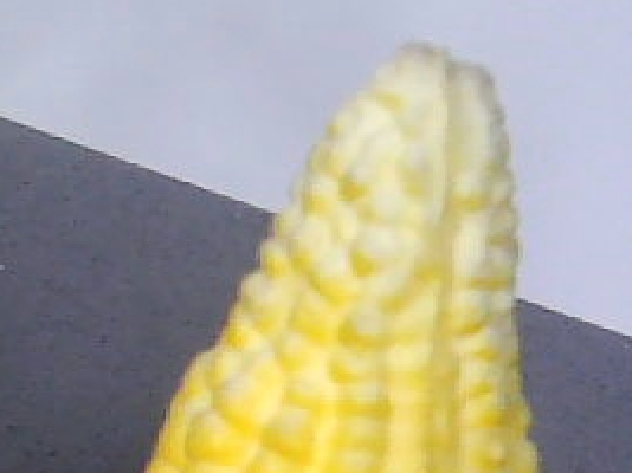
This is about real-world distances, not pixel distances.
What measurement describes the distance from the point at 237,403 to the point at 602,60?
0.635m

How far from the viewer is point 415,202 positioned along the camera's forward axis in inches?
3.83

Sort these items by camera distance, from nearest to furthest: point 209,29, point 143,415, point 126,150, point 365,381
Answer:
point 365,381 < point 143,415 < point 209,29 < point 126,150

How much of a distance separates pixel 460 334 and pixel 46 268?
0.712m

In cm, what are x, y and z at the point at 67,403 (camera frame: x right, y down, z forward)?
(-14.3, 9.8, 67.9)

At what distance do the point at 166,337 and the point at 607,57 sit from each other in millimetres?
315

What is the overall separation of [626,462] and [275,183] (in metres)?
0.314

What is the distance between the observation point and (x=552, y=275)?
781 millimetres

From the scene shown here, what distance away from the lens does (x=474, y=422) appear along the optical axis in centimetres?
9.7

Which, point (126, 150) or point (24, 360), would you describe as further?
point (126, 150)

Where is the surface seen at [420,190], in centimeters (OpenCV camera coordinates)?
(0.9, -0.4, 9.7)

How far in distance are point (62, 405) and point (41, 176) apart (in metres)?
0.246

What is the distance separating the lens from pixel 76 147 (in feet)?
2.972

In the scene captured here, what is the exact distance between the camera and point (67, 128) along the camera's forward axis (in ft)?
2.976

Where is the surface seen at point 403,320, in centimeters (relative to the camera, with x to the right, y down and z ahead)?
(0.7, 0.7, 9.5)

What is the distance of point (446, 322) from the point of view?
0.097m

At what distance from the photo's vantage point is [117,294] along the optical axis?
0.766 m

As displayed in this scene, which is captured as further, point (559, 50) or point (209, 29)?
point (209, 29)

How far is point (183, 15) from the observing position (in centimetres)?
81.1

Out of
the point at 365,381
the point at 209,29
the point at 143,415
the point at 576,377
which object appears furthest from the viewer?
the point at 209,29

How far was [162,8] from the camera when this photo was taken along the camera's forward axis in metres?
0.816
